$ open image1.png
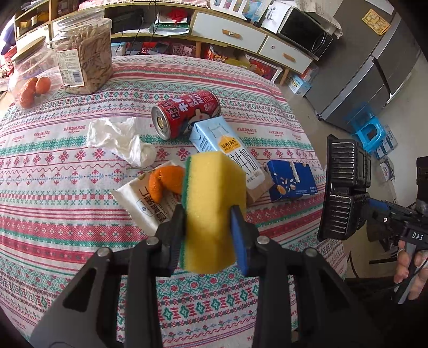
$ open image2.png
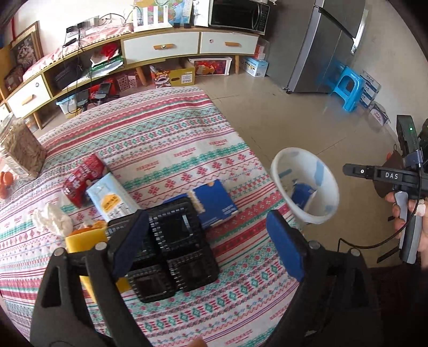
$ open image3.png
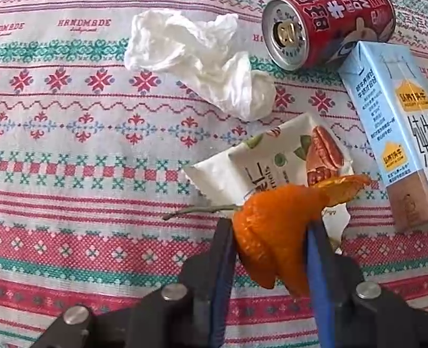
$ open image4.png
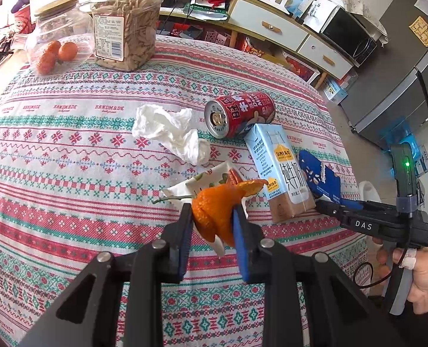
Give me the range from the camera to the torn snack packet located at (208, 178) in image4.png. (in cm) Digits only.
18.4
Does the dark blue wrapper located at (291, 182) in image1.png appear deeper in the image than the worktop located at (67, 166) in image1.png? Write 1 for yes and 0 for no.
1
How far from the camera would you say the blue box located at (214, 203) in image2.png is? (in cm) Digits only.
21.9
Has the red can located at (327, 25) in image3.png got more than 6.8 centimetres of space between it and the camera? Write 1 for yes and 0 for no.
1
